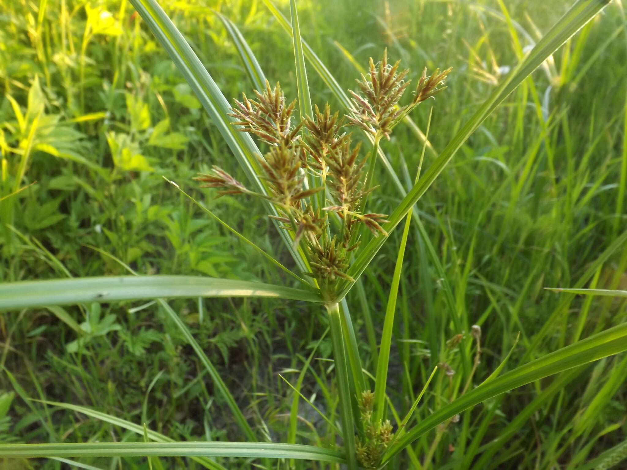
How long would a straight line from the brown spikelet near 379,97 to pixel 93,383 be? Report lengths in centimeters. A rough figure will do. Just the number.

29

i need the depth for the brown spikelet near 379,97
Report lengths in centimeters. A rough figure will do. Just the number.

22

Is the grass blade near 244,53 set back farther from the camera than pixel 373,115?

Yep.

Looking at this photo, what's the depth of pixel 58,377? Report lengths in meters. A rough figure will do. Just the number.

0.42

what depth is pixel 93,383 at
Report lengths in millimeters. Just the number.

405

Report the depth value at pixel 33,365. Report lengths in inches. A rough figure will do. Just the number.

17

